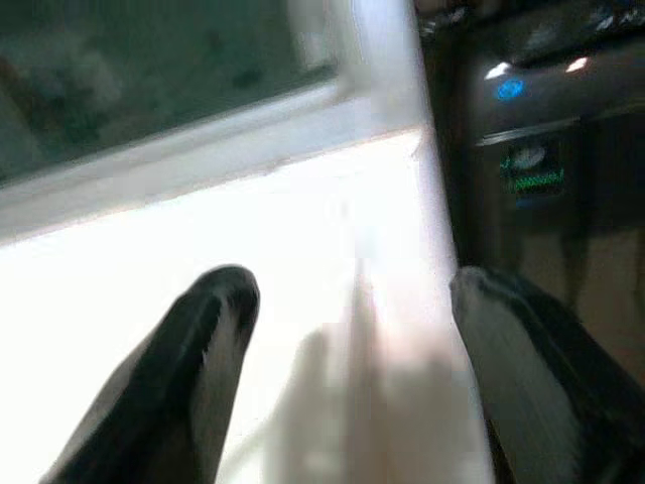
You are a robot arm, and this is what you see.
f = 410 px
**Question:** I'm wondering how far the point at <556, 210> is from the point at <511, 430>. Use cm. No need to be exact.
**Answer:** 35

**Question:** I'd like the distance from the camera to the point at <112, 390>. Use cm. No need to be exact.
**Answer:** 6

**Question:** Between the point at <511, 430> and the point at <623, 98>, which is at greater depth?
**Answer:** point at <623, 98>

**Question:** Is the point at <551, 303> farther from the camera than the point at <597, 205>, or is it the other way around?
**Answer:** point at <597, 205>

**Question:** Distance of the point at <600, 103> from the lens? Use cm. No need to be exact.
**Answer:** 34

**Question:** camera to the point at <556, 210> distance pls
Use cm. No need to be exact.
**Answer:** 37

